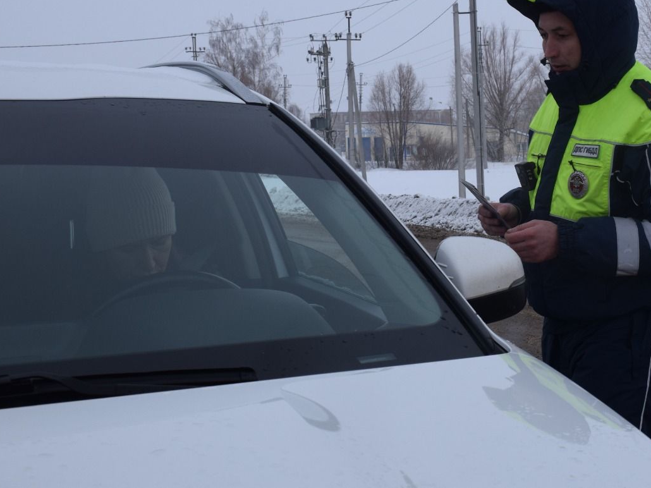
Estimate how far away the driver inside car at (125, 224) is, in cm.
201.0
